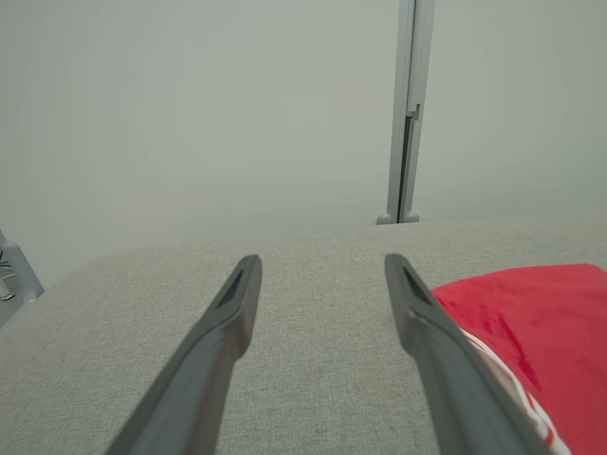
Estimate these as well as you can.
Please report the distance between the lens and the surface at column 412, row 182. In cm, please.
77.9 cm
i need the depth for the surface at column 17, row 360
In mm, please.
293 mm
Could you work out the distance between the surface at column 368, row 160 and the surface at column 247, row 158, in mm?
294 mm
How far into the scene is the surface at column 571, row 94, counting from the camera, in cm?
67.0 cm
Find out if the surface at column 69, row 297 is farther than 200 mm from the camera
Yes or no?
yes
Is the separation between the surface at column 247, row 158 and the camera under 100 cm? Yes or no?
yes
